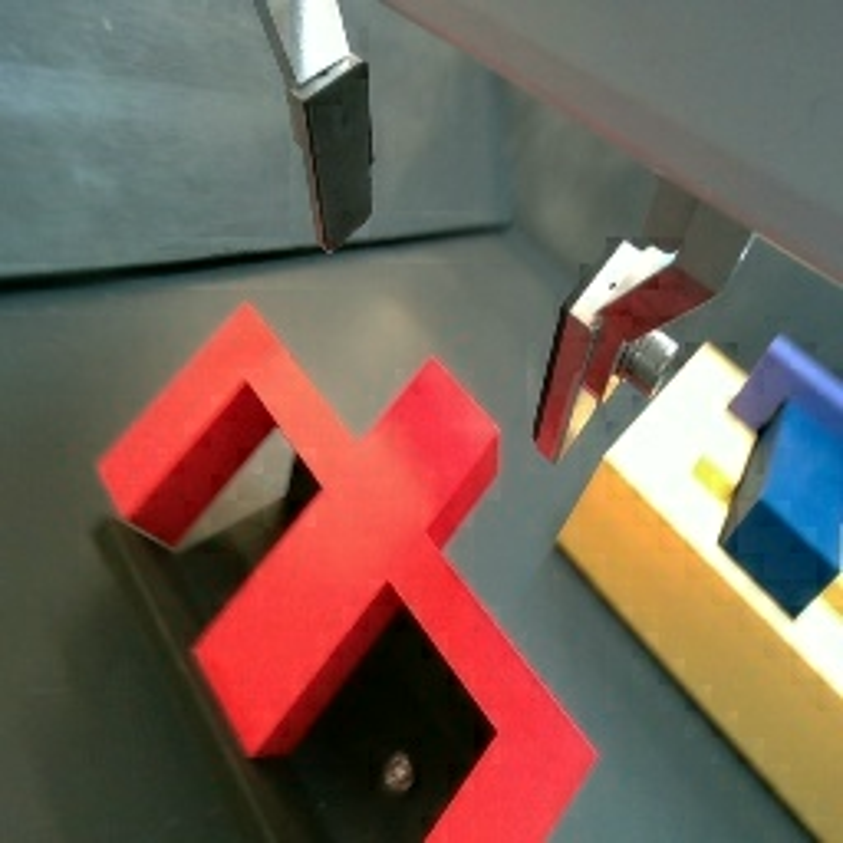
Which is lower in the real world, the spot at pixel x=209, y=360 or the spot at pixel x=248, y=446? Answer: The spot at pixel x=248, y=446.
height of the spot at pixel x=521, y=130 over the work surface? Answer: 7 centimetres.
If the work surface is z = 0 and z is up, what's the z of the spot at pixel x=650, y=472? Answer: 5 centimetres.
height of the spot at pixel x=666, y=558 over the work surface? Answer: 4 centimetres.
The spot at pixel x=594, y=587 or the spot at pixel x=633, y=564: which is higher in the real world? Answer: The spot at pixel x=633, y=564.
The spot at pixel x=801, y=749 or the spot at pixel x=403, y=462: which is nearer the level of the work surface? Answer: The spot at pixel x=801, y=749.
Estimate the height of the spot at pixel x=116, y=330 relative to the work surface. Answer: 0 centimetres.
